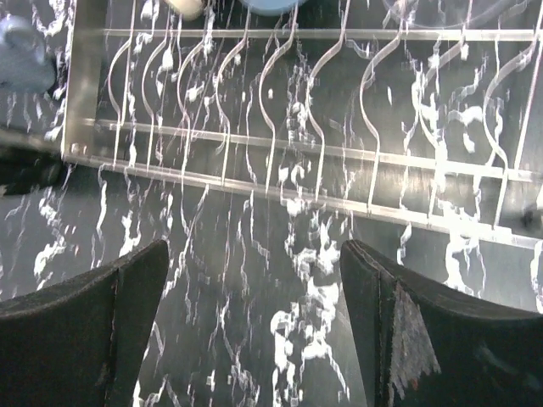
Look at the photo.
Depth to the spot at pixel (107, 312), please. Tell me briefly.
The spot at pixel (107, 312) is at a depth of 9.0 cm.
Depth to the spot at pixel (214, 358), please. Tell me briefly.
The spot at pixel (214, 358) is at a depth of 32.9 cm.
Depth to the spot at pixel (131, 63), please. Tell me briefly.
The spot at pixel (131, 63) is at a depth of 35.5 cm.
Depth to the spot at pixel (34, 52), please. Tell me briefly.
The spot at pixel (34, 52) is at a depth of 36.1 cm.
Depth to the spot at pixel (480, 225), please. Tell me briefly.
The spot at pixel (480, 225) is at a depth of 24.5 cm.
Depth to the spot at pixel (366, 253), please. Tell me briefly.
The spot at pixel (366, 253) is at a depth of 12.1 cm.
